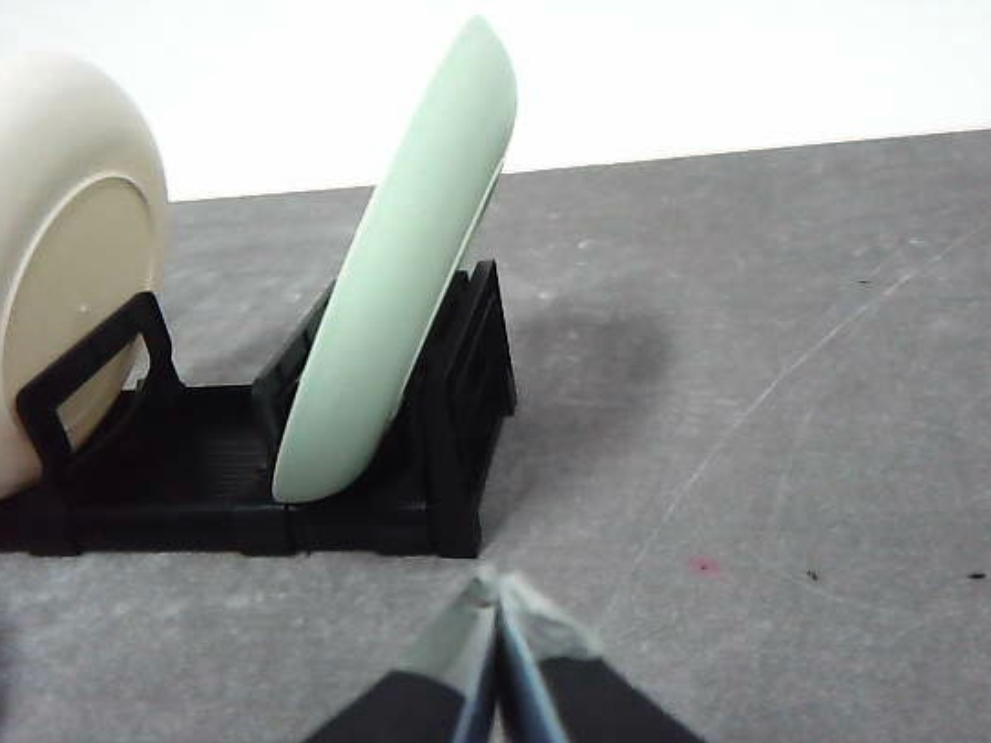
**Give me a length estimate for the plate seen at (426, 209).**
About 17.1 centimetres.

